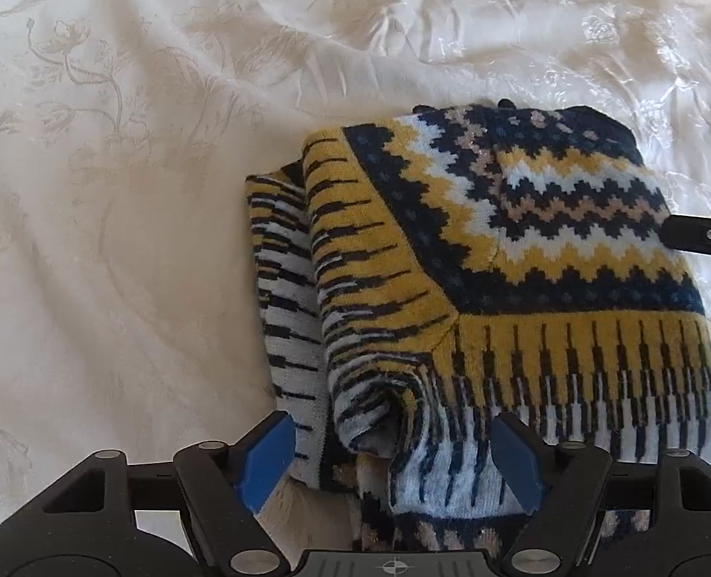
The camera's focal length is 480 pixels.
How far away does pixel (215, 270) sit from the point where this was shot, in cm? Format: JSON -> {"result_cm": 20.8}
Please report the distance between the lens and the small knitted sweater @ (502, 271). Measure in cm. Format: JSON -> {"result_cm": 19.2}
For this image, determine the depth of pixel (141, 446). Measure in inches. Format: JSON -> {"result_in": 6.6}
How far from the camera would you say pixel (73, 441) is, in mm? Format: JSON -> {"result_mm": 162}
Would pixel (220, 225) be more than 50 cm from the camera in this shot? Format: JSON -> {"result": false}
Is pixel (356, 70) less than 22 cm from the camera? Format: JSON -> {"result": false}
